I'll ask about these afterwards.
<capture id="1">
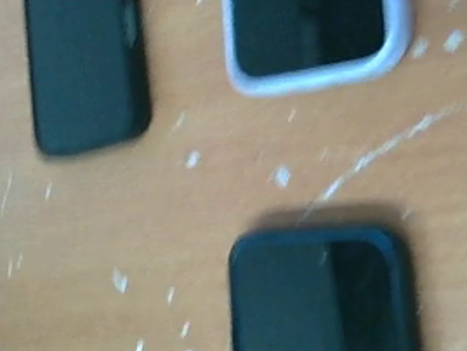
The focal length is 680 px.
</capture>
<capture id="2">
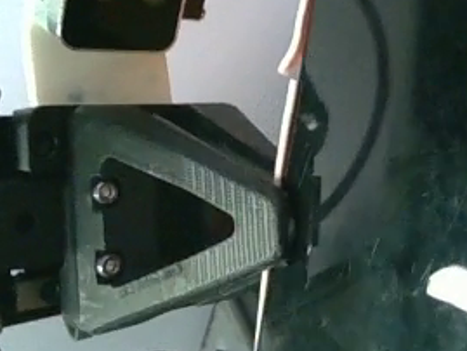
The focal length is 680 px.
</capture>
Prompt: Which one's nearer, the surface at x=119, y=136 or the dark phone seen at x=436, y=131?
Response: The dark phone seen at x=436, y=131.

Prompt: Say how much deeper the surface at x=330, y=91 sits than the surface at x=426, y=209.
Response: 0.026 meters.

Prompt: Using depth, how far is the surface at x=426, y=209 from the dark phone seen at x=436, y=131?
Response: 0.015 meters.

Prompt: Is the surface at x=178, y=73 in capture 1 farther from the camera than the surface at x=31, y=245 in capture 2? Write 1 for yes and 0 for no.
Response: 1

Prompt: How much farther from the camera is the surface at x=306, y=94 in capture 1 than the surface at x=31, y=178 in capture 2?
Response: 0.046 meters.

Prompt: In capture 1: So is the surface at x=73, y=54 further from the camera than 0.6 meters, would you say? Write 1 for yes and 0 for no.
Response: 0

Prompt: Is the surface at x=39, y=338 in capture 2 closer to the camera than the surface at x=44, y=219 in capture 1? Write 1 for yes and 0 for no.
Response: 0

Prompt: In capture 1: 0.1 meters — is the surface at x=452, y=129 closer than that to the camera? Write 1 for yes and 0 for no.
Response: 0

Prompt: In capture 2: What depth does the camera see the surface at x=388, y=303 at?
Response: 0.134 meters.

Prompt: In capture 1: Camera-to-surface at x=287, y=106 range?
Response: 0.263 meters.

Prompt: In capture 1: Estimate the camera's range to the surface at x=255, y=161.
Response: 0.274 meters.

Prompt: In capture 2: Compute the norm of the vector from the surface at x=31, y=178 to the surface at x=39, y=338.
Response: 0.562 meters.

